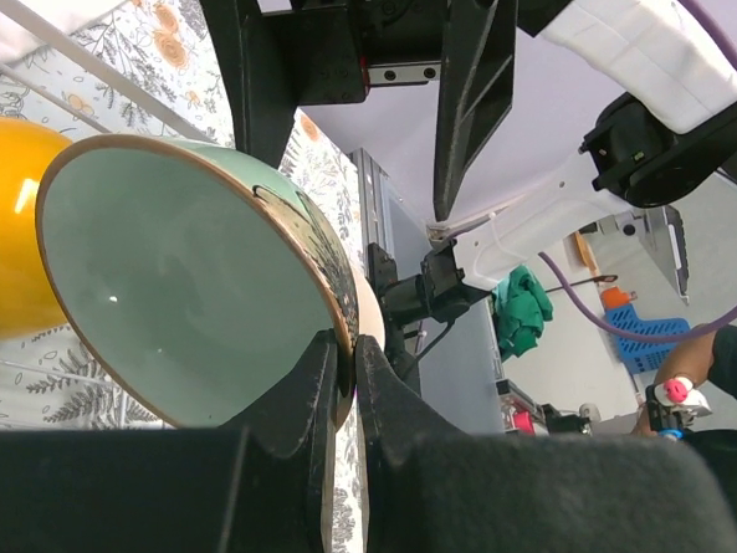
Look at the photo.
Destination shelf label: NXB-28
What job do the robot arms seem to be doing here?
They seem to be picking up or moving dishes on a table.
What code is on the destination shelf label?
NXB-28
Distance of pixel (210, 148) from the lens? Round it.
5 inches.
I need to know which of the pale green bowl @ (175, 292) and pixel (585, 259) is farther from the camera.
Pixel (585, 259).
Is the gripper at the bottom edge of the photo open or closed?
It is closed, with its tips pinching a rim.
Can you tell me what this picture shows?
A black robot gripper holds a pale green bowl with a brown rim over a floral-patterned cloth, with a second gripper, a white robot arm and a cluttered room in view.
